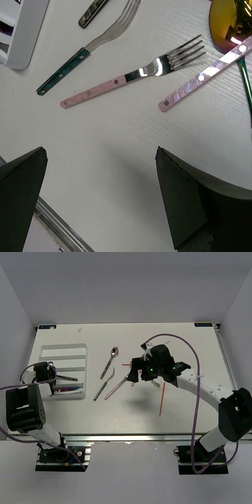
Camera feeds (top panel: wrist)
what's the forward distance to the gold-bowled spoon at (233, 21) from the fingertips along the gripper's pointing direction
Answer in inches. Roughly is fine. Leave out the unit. 5
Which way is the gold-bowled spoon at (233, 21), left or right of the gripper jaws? right
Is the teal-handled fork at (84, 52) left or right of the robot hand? left
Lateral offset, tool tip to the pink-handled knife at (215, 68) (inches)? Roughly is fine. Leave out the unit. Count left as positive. -5
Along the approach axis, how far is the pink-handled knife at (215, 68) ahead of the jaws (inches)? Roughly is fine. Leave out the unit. 4
